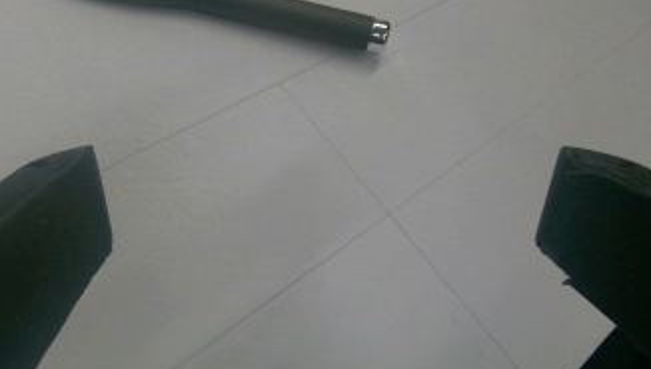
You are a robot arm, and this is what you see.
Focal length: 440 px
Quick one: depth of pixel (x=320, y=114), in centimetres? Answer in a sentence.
The z-distance from the camera to pixel (x=320, y=114) is 23.4 centimetres.
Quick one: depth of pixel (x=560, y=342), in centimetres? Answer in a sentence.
The z-distance from the camera to pixel (x=560, y=342) is 20.8 centimetres.
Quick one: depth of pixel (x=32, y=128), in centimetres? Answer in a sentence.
The z-distance from the camera to pixel (x=32, y=128) is 19.5 centimetres.
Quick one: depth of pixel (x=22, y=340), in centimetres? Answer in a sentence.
The z-distance from the camera to pixel (x=22, y=340) is 6.0 centimetres.
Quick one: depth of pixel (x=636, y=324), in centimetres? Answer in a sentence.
The z-distance from the camera to pixel (x=636, y=324) is 7.3 centimetres.
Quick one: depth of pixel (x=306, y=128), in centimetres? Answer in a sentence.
The z-distance from the camera to pixel (x=306, y=128) is 22.9 centimetres.
